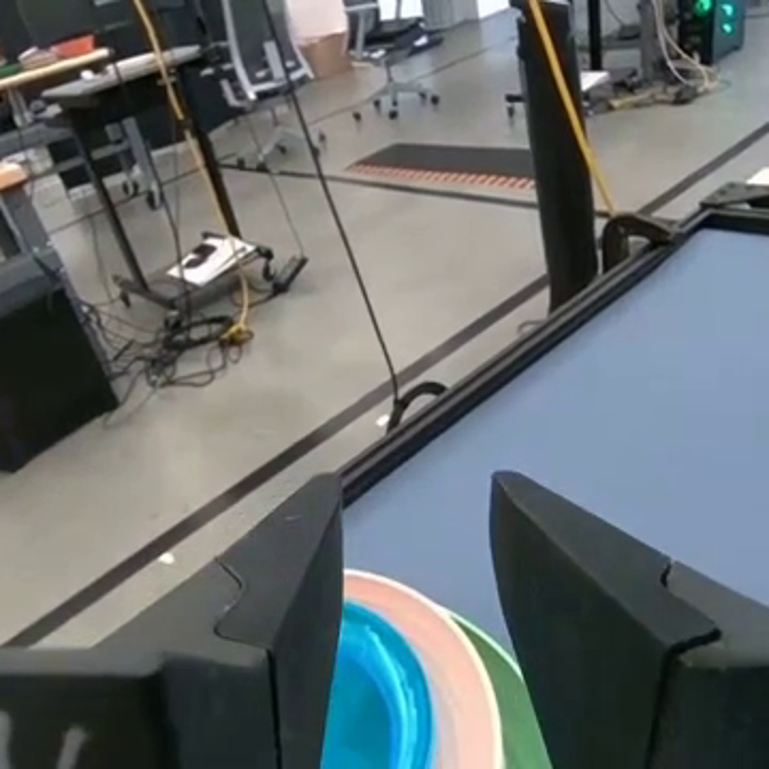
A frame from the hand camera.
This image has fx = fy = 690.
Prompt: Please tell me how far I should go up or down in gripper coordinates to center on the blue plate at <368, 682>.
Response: down: 182 millimetres

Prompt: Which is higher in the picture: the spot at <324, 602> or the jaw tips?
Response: the jaw tips

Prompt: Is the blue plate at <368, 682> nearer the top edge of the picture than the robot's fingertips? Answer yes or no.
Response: no

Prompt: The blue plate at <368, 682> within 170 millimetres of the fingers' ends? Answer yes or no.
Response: no

